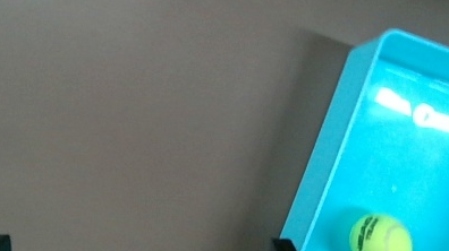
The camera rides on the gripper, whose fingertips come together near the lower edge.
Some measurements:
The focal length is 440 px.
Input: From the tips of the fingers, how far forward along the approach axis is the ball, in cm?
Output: 30.0 cm.
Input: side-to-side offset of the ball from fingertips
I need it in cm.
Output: Right 24.3 cm.
